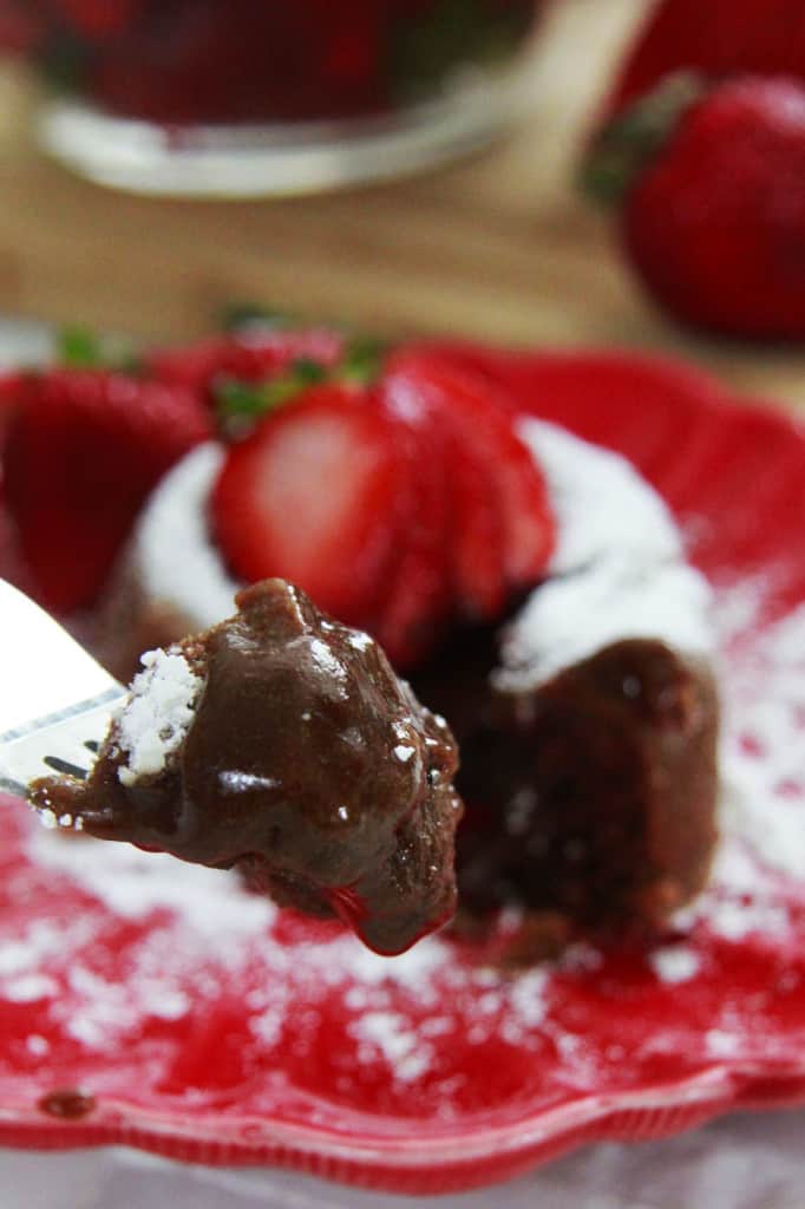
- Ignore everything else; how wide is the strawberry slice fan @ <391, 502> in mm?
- 42 mm, roughly.
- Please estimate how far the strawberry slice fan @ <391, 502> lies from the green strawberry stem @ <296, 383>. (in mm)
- Looks like 25 mm.
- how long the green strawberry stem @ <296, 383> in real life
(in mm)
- I'd guess 23 mm.
